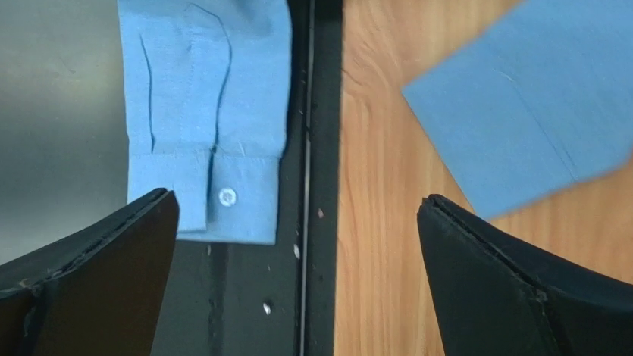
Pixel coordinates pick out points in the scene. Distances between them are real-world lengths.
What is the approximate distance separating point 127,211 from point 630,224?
0.274 meters

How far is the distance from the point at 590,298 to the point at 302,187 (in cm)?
25.7

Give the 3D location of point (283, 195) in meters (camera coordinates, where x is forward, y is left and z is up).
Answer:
(0.327, 0.022, -0.012)

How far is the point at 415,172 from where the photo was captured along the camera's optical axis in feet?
1.009

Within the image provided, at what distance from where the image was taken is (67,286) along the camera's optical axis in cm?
8.4

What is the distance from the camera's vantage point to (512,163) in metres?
0.294

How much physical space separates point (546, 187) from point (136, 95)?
0.277 metres

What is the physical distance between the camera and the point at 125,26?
0.340 metres

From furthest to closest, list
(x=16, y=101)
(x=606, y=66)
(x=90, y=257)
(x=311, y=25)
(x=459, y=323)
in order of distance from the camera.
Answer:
(x=16, y=101) → (x=311, y=25) → (x=606, y=66) → (x=459, y=323) → (x=90, y=257)

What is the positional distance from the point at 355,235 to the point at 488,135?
0.336 feet

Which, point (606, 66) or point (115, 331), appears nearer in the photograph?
point (115, 331)

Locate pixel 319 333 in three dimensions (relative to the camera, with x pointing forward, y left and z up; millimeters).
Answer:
(325, -2, -101)

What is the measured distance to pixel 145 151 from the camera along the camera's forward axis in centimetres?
34.2

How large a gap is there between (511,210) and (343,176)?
10.3cm

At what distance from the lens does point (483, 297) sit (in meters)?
0.101

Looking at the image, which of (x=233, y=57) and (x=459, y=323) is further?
(x=233, y=57)

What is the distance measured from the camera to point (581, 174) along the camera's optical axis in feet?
0.938

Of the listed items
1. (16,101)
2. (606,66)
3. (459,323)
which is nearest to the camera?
(459,323)

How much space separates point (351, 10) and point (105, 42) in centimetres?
18.3

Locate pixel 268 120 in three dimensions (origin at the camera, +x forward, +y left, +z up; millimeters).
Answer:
(322, 32, 38)

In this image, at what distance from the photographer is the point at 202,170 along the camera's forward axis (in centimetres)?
32.9

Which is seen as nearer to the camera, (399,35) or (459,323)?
(459,323)

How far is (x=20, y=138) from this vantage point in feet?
1.217
